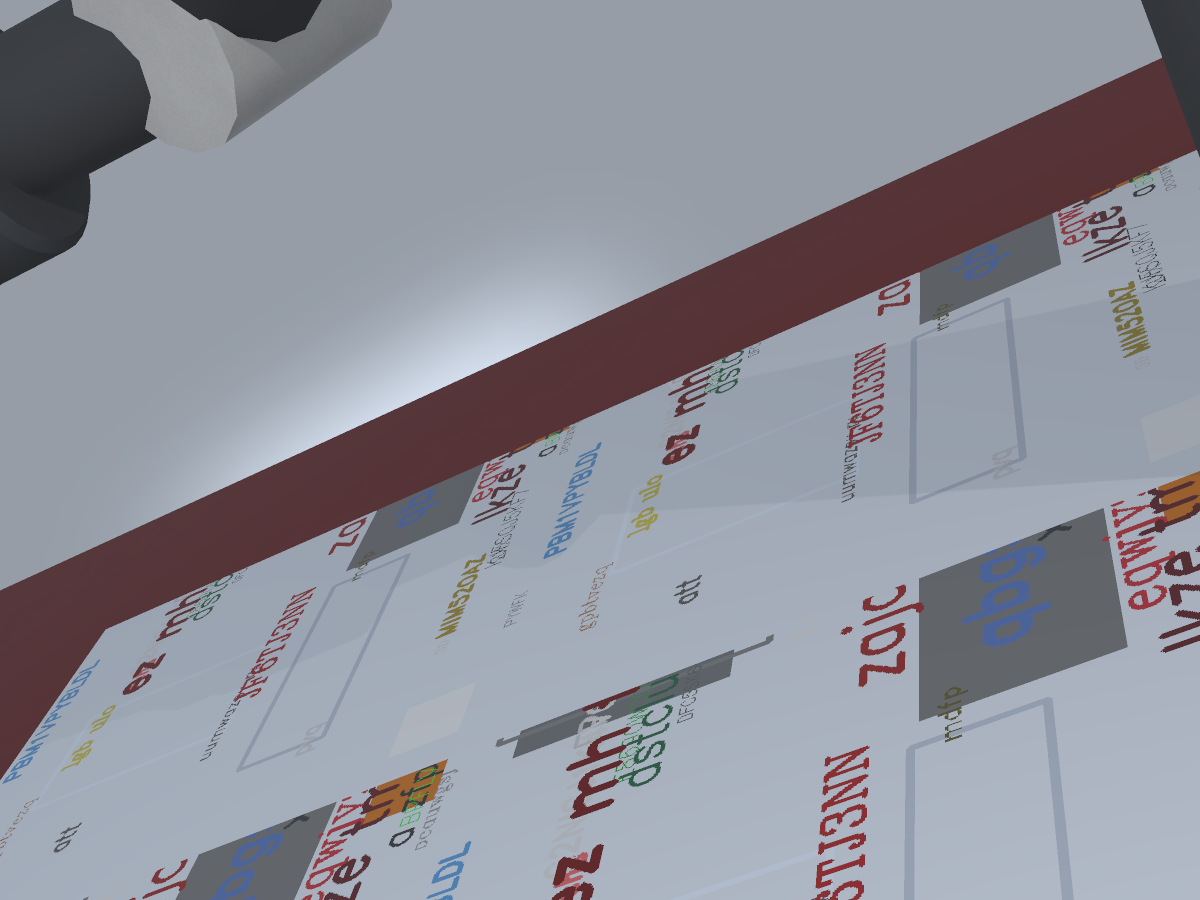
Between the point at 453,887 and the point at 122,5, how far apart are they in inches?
15.76

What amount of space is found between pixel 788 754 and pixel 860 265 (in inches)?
135.70

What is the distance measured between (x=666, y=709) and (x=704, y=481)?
0.202 meters

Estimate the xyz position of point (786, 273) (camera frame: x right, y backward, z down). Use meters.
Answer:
(0.408, -4.282, -0.386)

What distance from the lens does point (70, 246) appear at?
506 mm

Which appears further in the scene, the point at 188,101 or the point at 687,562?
the point at 687,562

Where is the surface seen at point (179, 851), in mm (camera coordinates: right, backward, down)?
(-193, -900, 185)

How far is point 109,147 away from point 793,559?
1.403 feet

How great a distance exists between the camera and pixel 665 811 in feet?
2.347

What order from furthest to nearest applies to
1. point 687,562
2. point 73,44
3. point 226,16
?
point 687,562, point 73,44, point 226,16

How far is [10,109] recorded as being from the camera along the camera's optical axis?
1.558 ft

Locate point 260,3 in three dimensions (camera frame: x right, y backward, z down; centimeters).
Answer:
(-7.4, -43.0, -9.8)

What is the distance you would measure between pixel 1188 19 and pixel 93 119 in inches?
14.02

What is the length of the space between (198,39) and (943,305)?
0.616 meters

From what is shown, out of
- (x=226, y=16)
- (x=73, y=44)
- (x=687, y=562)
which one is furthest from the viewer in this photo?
(x=687, y=562)

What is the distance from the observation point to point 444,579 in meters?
1.025

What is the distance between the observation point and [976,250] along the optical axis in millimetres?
1045

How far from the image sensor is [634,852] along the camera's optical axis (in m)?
0.702

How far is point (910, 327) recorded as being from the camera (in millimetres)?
998

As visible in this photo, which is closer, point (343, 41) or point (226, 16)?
point (226, 16)

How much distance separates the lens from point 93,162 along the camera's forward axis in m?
0.489

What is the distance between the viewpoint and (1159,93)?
406.4 cm

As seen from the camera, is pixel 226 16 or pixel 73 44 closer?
pixel 226 16
